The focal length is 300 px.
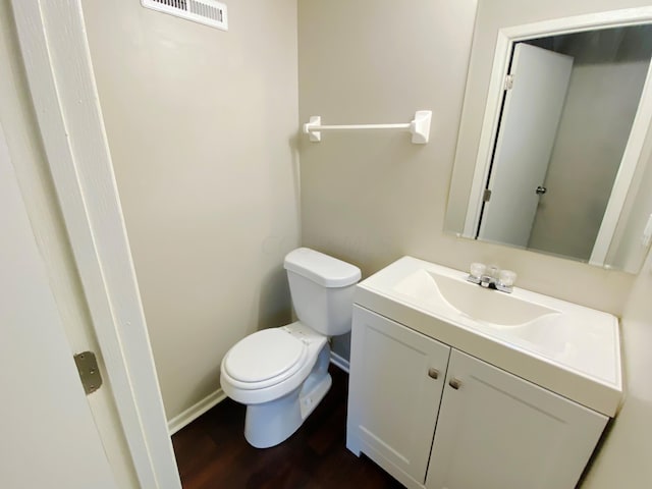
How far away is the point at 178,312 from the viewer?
1.45m

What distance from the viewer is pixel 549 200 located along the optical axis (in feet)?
3.62

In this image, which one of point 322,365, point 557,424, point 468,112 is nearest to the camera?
point 557,424

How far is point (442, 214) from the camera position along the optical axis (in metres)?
1.33

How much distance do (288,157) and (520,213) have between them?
118 cm

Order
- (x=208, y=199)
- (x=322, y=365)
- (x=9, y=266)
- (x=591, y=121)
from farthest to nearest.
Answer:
1. (x=322, y=365)
2. (x=208, y=199)
3. (x=591, y=121)
4. (x=9, y=266)

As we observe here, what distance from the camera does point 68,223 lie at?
0.43m

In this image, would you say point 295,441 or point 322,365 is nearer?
point 295,441

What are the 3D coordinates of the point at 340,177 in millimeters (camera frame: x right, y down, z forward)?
(79, -358, 1628)

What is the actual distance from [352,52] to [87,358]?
1.51m

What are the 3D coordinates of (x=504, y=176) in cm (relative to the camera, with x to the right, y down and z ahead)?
(70, -27, 119)

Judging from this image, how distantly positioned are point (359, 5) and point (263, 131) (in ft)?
2.32

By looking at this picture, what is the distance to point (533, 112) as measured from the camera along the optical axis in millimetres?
1085

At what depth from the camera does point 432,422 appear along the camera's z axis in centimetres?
109

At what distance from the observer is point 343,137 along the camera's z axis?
1.55 m

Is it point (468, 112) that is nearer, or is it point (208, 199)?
point (468, 112)

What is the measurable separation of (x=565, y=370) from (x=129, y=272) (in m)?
1.02

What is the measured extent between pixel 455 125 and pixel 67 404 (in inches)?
54.1

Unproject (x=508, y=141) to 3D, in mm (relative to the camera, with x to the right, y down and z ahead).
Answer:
(692, -391, 1149)

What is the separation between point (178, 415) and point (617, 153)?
6.98 ft

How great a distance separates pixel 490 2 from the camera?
1.05 meters

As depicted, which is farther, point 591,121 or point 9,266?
point 591,121

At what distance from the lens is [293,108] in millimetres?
1691
